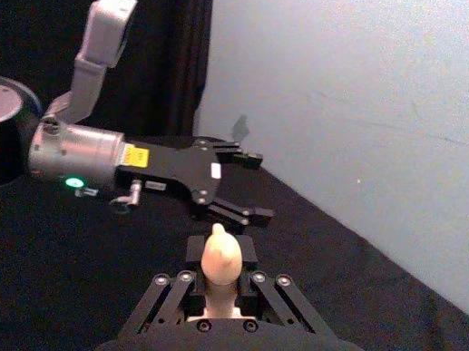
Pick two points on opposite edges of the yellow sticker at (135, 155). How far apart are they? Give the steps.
Physical size ≈ 2.3 cm
Edge pixels: (124, 154), (148, 157)
Size in the image = √((148 − 124)² + (157 − 154)²) = 24 px
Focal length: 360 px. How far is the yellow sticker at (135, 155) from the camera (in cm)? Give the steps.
Depth = focal length × physical size / size in the image = 360 × 2.3 / 24 = 34.5 cm
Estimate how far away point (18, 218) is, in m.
0.455
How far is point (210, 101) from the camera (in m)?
0.953
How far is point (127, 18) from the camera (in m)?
0.236
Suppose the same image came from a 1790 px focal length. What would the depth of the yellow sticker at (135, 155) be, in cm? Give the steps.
Depth = focal length × physical size / size in the image = 1790 × 2.3 / 24 = 171.5 cm
